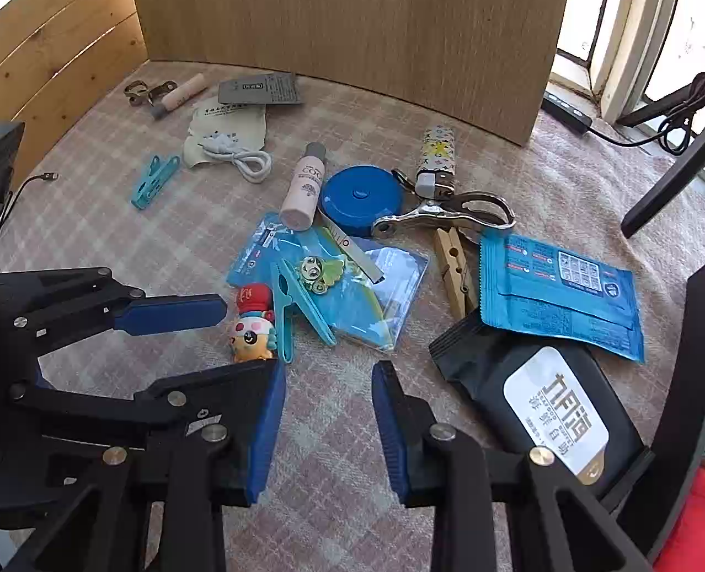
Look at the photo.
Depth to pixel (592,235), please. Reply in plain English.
It's about 18.8 cm away.
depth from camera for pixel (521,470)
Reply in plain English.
6.8 cm, roughly.
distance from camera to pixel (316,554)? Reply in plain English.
Estimated at 13.2 cm.
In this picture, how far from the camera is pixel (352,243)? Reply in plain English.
Maybe 18.6 cm.
